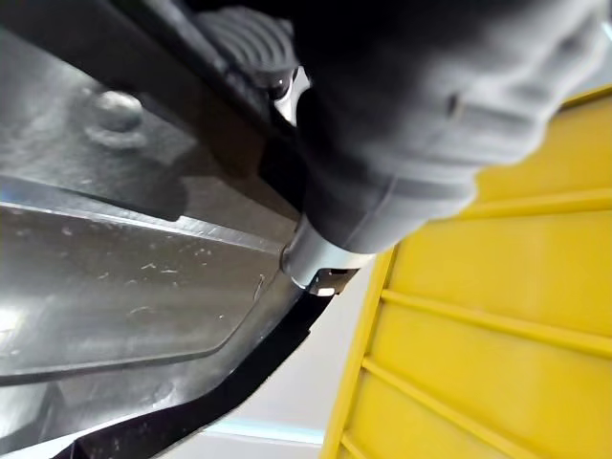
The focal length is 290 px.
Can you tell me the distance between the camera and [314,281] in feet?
0.400

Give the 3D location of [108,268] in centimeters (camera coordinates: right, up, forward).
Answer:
(-9.0, -1.4, 12.6)

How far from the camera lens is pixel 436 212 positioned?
0.079m

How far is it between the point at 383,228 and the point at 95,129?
0.322 feet

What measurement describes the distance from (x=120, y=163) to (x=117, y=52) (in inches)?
1.53

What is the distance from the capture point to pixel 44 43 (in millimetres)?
68

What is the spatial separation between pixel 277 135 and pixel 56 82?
6.3cm

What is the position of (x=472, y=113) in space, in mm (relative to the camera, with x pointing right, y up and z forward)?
(35, 27, 65)

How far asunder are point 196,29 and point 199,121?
0.98 inches

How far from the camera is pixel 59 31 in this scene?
6.7 centimetres

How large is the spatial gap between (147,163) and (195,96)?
3.1 centimetres

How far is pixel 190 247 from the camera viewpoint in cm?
13.5

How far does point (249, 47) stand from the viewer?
8.4cm

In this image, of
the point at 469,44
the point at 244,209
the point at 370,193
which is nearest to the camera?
the point at 469,44

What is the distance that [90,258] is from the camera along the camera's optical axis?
0.392ft

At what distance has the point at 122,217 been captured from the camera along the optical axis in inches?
4.38

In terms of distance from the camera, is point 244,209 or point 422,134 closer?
point 422,134

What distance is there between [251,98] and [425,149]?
2.17 inches

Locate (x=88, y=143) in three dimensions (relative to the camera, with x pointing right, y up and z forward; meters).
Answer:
(-0.076, 0.031, 0.097)

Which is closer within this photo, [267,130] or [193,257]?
[267,130]

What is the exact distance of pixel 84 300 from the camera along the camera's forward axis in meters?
0.129

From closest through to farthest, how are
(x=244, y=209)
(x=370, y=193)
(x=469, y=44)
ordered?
1. (x=469, y=44)
2. (x=370, y=193)
3. (x=244, y=209)

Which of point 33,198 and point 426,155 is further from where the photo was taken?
point 33,198
